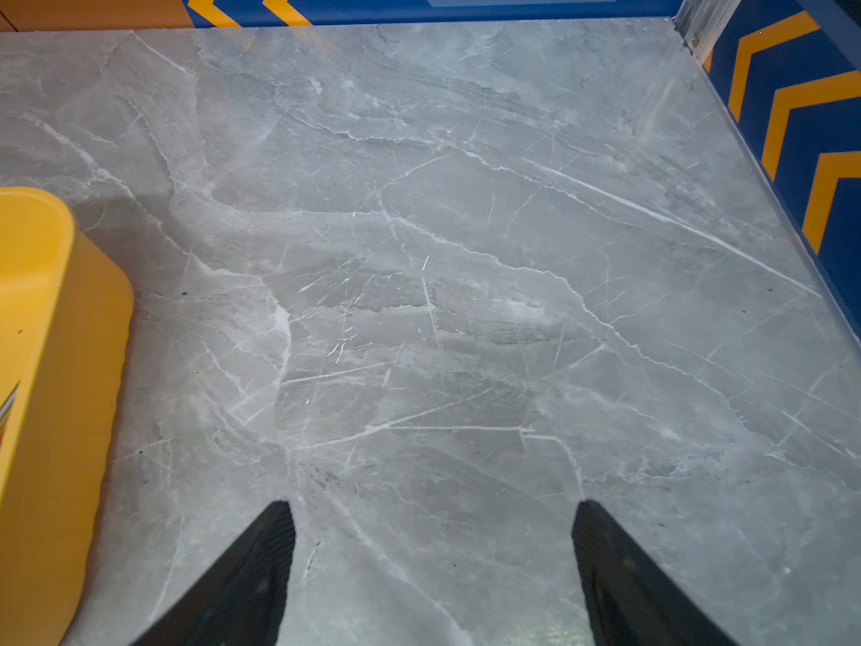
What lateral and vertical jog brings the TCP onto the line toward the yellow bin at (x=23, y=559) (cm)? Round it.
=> Left by 17 cm, down by 6 cm.
